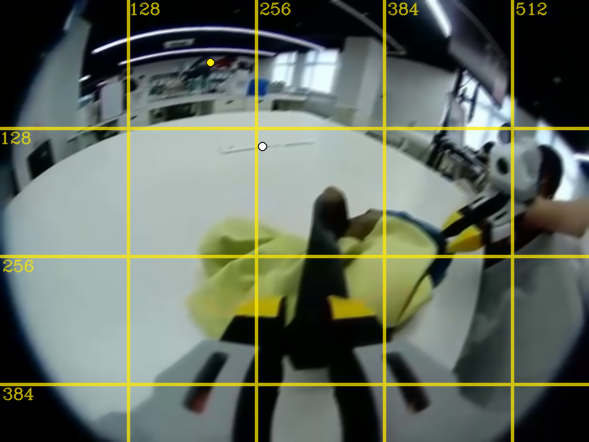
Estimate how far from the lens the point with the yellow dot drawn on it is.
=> about 166.1 in
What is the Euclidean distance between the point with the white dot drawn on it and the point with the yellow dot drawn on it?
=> about 263.7 in
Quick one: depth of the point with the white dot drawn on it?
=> about 19.6 in
